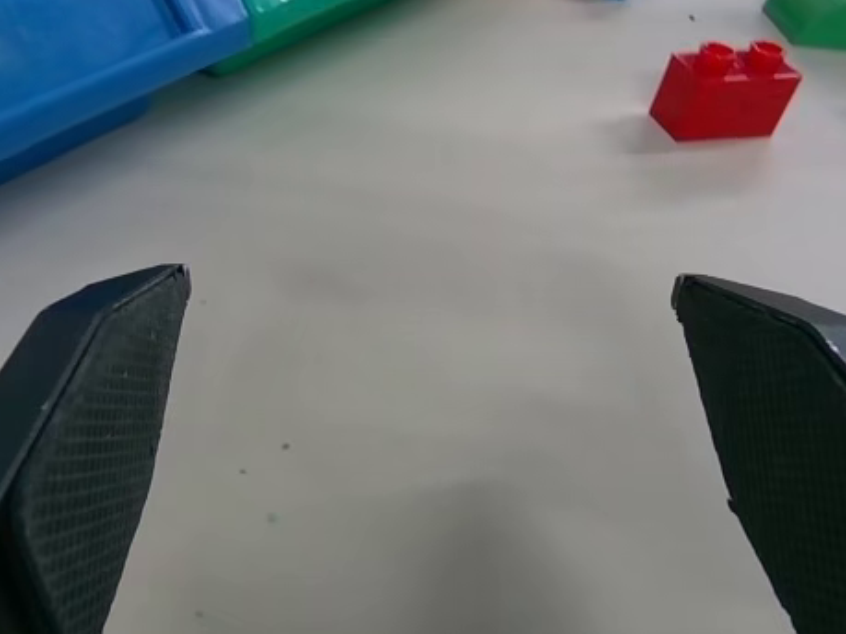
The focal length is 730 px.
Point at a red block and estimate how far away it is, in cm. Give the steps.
Pixel: (721, 91)
Edge pixels: (657, 94), (797, 87)
Size in pixels = √((797 - 657)² + (94 - 87)²) = 140 px
True size ≈ 3.6 cm
Distance = focal length · true size / size in pixels = 730 · 3.6 / 140 = 18.8 cm
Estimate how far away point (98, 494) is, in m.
0.070
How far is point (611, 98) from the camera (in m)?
0.215
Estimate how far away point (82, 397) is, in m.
0.067
